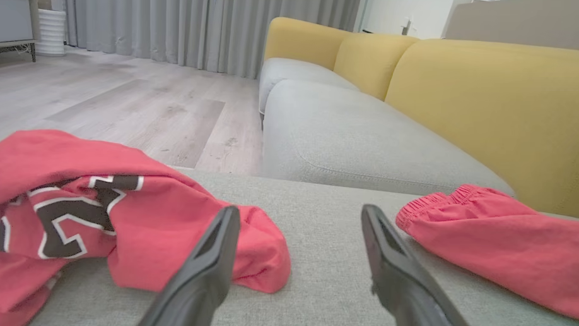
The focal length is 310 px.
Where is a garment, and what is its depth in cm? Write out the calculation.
Position in the image: (557, 259)
Opposite edges: (540, 305), (578, 221)
Apparent size = √((578 - 540)² + (305 - 221)²) = 92 px
Physical size ≈ 8.1 cm
Depth = focal length × physical size / apparent size = 310 × 8.1 / 92 = 27.3 cm
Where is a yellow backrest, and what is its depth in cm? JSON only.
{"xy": [577, 120], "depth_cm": 65.9}
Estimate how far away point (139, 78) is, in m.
2.378
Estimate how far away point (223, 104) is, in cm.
220.2
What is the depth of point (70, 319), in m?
0.180
